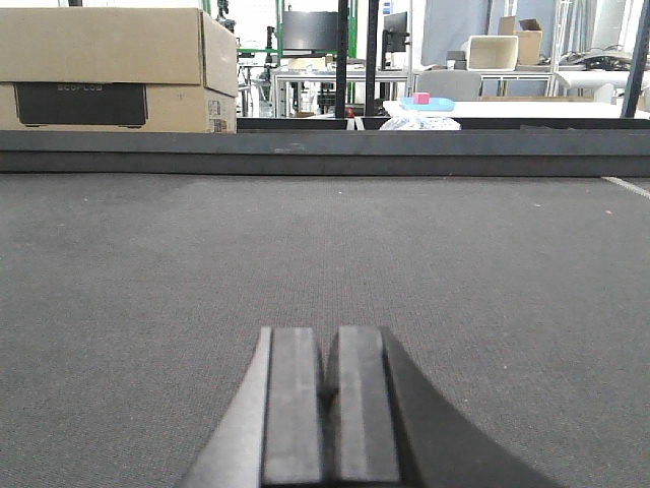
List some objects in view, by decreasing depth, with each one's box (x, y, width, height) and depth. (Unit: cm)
- clear plastic bag: [379, 114, 82, 16], 163.1 cm
- brown cardboard box: [0, 8, 238, 124], 90.4 cm

